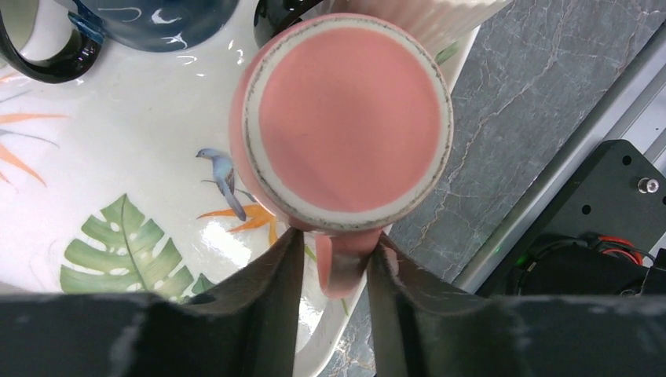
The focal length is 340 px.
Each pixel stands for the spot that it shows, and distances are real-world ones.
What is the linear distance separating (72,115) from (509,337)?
21.9 cm

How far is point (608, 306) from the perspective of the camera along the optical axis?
3.4 centimetres

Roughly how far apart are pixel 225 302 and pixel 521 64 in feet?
0.72

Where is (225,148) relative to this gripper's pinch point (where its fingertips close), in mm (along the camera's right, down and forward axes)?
(-60, -41, 37)

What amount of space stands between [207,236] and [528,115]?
207 mm

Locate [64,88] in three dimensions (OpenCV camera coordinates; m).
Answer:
(-0.142, -0.053, 0.174)

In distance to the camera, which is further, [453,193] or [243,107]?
[453,193]

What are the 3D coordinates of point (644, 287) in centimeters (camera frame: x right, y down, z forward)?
(12.8, 4.1, 14.1)

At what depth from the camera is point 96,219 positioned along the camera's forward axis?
0.602 ft

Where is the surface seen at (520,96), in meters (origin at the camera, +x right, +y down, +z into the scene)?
(0.113, -0.057, 0.209)

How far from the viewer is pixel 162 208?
7.34 inches

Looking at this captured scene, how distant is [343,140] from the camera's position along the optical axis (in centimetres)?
8.7

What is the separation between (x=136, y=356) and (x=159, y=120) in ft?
0.58

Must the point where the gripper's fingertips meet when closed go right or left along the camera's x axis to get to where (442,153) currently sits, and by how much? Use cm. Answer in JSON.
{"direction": "right", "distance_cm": 3.0}

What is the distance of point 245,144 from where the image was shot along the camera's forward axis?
8.4 cm

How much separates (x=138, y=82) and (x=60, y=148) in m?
0.05

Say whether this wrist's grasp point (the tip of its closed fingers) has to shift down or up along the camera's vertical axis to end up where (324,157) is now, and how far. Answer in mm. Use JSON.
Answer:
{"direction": "up", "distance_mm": 27}

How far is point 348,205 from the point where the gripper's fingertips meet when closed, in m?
0.06

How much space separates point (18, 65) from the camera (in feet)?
0.46

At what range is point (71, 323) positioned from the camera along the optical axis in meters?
0.03

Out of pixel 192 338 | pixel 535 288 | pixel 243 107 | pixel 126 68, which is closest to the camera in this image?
pixel 192 338

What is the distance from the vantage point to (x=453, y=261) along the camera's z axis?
0.704ft

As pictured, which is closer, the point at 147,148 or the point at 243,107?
the point at 243,107

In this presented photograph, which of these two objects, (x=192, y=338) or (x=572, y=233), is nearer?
(x=192, y=338)

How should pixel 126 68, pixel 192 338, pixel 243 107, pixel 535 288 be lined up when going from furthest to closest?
pixel 535 288 → pixel 126 68 → pixel 243 107 → pixel 192 338

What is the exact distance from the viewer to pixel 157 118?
181 millimetres

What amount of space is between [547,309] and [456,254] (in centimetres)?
19.1
